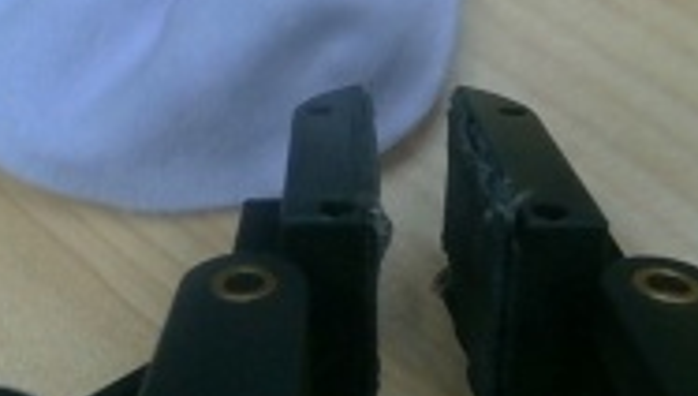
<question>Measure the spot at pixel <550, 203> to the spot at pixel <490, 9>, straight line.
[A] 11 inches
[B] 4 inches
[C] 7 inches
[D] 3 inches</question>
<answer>D</answer>
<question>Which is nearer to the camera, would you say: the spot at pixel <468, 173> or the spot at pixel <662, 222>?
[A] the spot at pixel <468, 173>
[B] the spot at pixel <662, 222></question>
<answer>A</answer>
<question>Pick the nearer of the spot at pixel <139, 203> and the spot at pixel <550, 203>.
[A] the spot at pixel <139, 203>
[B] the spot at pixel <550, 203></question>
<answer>B</answer>
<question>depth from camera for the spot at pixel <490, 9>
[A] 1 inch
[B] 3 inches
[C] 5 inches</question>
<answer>C</answer>
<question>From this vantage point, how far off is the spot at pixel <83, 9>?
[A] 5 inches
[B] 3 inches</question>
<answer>A</answer>
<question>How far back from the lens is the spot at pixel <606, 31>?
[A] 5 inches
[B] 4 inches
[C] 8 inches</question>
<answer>A</answer>
